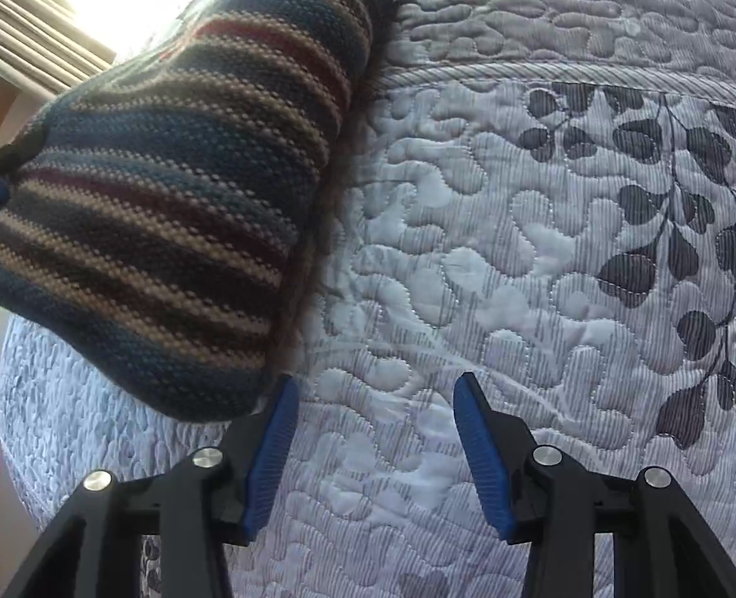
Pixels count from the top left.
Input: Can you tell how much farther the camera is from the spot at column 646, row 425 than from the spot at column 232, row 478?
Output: Close to 4.2 centimeters.
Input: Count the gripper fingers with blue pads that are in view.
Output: Two fingers
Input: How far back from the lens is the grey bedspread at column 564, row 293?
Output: About 14.2 centimeters.
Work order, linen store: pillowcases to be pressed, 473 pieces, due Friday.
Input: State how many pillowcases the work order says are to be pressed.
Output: The work order lists 473 pieces to be pressed.
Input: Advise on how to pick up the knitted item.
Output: Pinch a fold of the knit gently and lift slowly so that the yarn doesn't snag or stretch.
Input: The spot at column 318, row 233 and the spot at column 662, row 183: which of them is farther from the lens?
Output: The spot at column 318, row 233 is the farther one.
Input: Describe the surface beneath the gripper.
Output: It is a pale grey quilted cover with wavy stitching and a dark leaf pattern.
